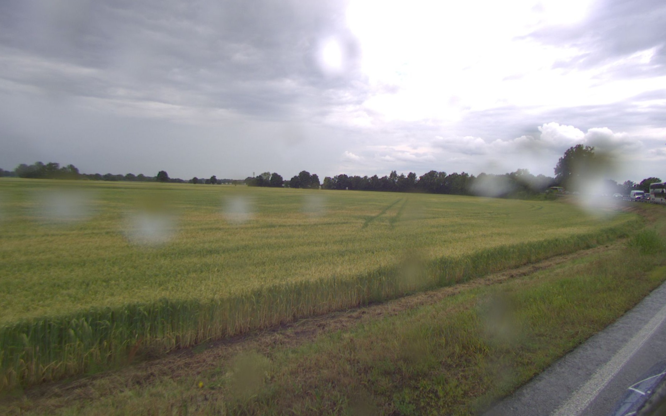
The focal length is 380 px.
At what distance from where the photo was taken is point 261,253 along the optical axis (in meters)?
11.2

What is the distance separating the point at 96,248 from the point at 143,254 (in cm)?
173

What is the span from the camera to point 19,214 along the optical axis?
23503 mm

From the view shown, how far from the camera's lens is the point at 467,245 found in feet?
46.3

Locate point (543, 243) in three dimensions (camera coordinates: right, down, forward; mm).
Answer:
(8051, 1309, 14662)

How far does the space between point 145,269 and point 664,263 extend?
1203 cm

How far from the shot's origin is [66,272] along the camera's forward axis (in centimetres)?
810

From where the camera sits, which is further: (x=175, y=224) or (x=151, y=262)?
(x=175, y=224)

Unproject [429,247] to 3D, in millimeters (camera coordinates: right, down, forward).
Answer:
(3382, 1326, 13438)

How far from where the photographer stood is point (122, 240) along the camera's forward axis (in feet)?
44.5

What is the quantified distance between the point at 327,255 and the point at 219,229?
911cm

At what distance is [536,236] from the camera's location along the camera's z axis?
1676cm

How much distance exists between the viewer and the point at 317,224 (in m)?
21.8

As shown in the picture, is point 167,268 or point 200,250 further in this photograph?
point 200,250

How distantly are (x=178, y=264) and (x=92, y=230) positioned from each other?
29.2ft

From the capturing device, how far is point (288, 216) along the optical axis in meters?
28.4

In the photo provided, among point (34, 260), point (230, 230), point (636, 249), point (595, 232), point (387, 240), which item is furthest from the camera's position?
point (595, 232)

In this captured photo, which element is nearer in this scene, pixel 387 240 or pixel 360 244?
pixel 360 244

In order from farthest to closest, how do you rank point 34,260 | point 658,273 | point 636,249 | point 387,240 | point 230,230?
point 230,230, point 387,240, point 636,249, point 34,260, point 658,273

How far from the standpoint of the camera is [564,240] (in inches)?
621

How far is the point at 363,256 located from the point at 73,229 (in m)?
13.3

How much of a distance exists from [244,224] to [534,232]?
49.3ft

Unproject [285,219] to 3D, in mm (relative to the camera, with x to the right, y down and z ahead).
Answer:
(-3084, 716, 24837)
